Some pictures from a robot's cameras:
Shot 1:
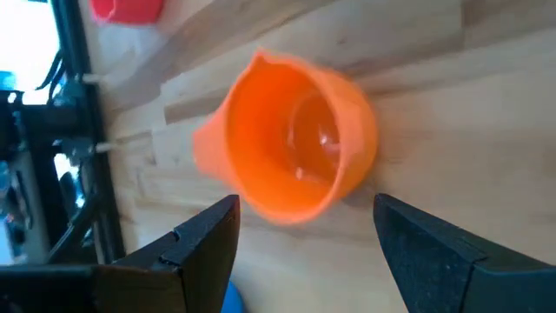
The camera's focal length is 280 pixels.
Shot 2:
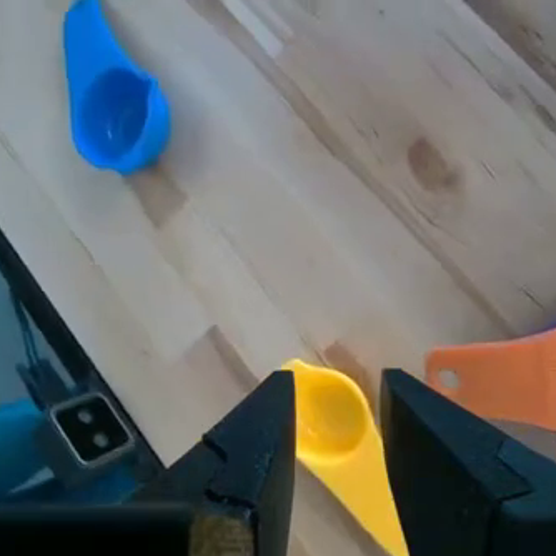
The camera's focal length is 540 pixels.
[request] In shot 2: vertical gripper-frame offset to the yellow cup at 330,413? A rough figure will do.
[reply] Estimate: 0.11 meters down.
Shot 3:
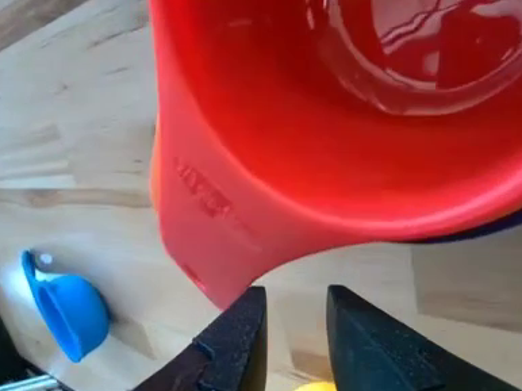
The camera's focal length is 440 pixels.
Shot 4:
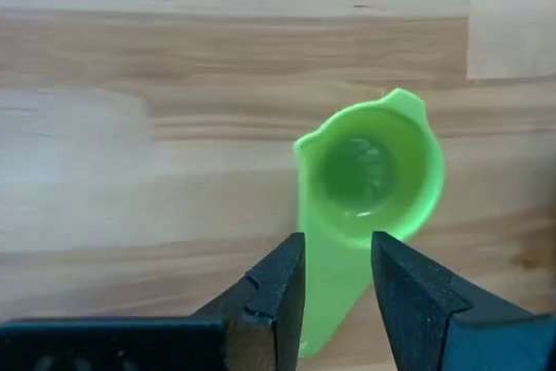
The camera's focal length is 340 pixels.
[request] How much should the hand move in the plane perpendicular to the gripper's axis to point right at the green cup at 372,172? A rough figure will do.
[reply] Adjust 0.02 meters to the right and 0.00 meters up.
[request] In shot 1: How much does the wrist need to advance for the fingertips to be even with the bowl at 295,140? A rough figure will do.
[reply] About 0.08 meters along the axis.
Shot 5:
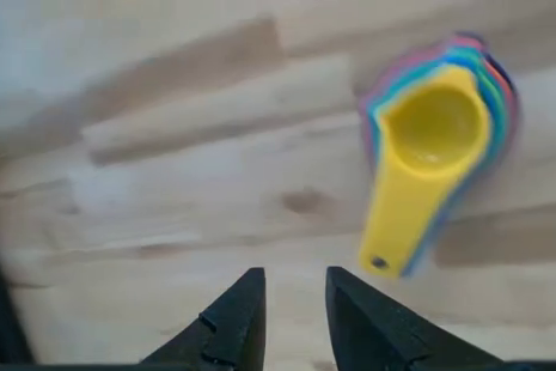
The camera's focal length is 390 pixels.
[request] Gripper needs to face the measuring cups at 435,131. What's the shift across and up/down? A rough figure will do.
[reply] Shift 0.09 meters to the right and 0.02 meters up.
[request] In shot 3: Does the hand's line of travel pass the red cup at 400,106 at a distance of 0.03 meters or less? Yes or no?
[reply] No
